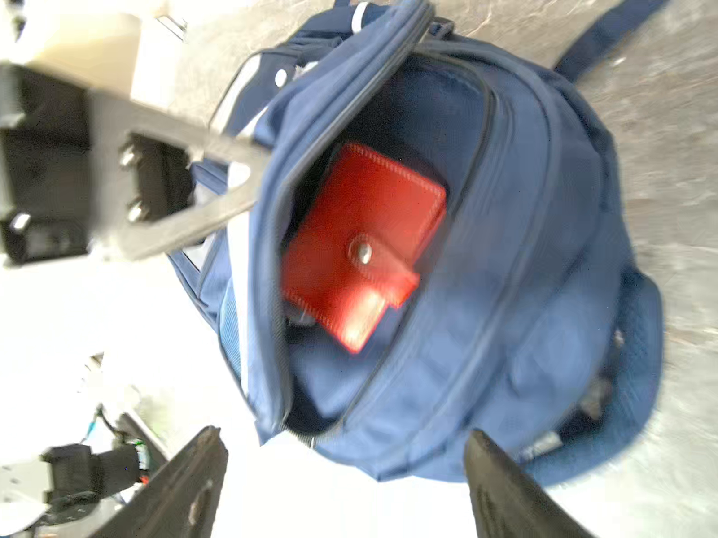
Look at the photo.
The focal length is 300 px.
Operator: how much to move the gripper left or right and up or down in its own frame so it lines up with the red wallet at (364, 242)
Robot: Shift 1.1 cm right and 3.5 cm up.
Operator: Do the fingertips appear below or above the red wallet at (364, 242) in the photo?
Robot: In the photo, the fingertips are below the red wallet at (364, 242).
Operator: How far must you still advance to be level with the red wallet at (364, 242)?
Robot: The red wallet at (364, 242) is 6.6 cm ahead.
